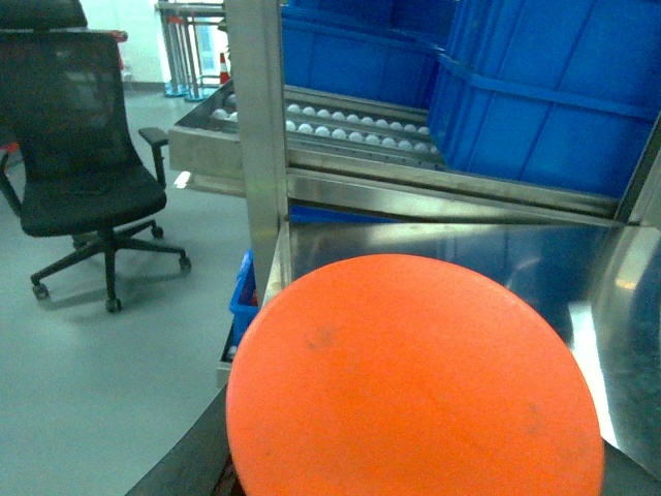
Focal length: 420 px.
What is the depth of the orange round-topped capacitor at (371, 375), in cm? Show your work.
True span ≈ 5.7 cm
Edges: (230, 375), (581, 375)
Span in the image = 581 - 230 = 351 px
Depth = focal length × true span / span in the image = 420 × 5.7 / 351 = 6.8 cm
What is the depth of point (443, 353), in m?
0.066
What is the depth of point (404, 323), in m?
0.069
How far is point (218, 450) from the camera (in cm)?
6.8
